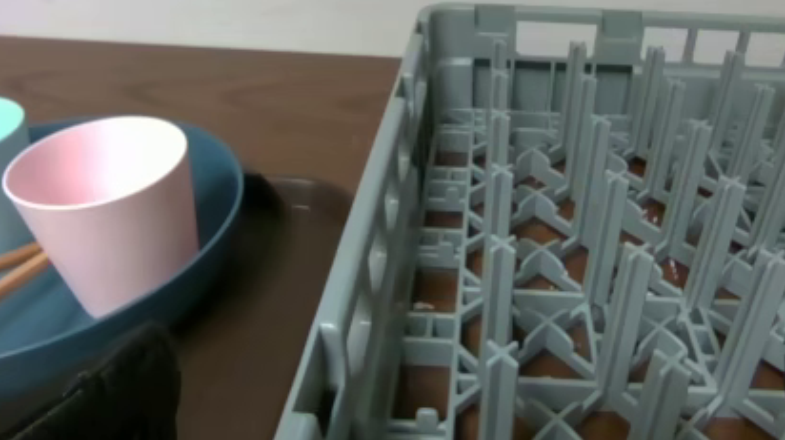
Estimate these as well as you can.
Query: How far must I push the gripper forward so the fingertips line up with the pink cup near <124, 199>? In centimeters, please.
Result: ~15.2cm
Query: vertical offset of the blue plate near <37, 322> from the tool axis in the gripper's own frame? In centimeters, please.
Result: Down: 13.6cm
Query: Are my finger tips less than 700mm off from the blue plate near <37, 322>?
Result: Yes
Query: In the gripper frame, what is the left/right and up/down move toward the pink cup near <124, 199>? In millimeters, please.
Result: Left: 145mm and down: 55mm
